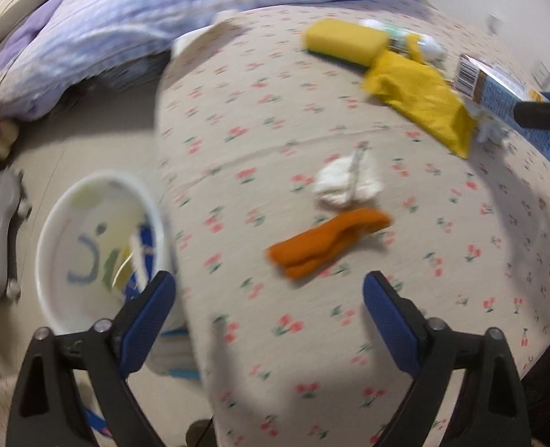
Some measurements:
Between point column 434, row 326 and point column 62, row 234, which is nearer the lens?
point column 434, row 326
Between point column 80, row 249 and point column 463, row 216, which is nearer the lens?
point column 463, row 216
Between point column 452, row 137 and point column 295, row 261, which is nearer the lens?
point column 295, row 261
Tell me if point column 409, row 233 is nearer to the camera than 0.2 metres.
yes
Measure how far point column 463, row 216 and point column 62, row 234 are from each other.
approx. 0.416 metres
Let me check the distance from point column 452, row 137 to point column 80, row 249.
approx. 0.444 metres
